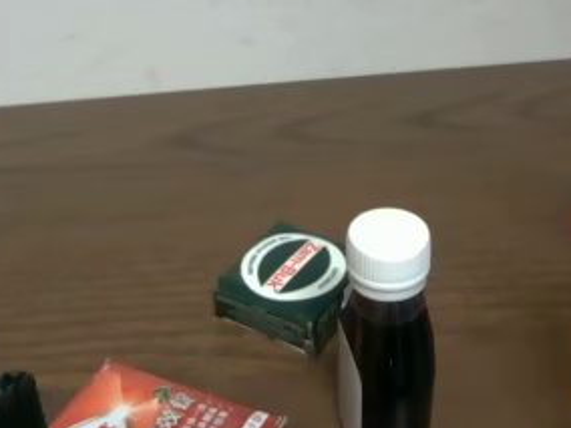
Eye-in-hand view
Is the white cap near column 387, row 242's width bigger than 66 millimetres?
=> no
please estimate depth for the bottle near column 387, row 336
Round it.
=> about 23 centimetres
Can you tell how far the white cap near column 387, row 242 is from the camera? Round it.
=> about 23 centimetres
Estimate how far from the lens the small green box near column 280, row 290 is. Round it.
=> about 33 centimetres
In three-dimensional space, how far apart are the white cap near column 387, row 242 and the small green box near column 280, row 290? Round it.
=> about 12 centimetres
